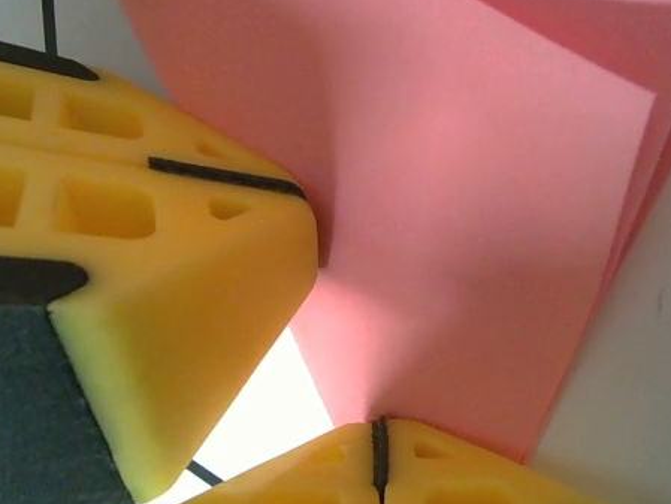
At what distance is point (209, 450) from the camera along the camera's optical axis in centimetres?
12.3

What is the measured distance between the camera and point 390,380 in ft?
0.289

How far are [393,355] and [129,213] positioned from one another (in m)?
0.041

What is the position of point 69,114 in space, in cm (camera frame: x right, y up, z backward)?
(-3.6, 1.9, -8.1)

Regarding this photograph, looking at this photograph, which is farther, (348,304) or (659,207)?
(348,304)

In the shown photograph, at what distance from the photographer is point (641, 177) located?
0.196 ft

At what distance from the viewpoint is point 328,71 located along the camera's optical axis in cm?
7.6

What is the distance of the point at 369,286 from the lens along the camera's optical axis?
8.5cm

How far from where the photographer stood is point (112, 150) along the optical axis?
75mm

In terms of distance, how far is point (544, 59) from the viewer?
61mm

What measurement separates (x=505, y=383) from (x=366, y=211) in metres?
0.029

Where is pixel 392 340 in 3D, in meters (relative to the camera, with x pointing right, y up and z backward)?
(0.008, -0.013, -0.085)

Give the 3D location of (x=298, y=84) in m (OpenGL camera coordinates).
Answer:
(-0.005, 0.023, -0.080)

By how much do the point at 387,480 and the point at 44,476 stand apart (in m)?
0.038

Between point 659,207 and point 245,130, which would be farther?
point 245,130

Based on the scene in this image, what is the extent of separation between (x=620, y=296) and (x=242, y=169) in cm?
5.1

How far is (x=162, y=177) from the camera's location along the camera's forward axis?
0.240ft

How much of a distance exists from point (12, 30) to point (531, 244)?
0.363 feet

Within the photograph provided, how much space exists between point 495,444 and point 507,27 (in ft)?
0.180

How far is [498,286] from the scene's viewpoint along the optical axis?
7.3 cm
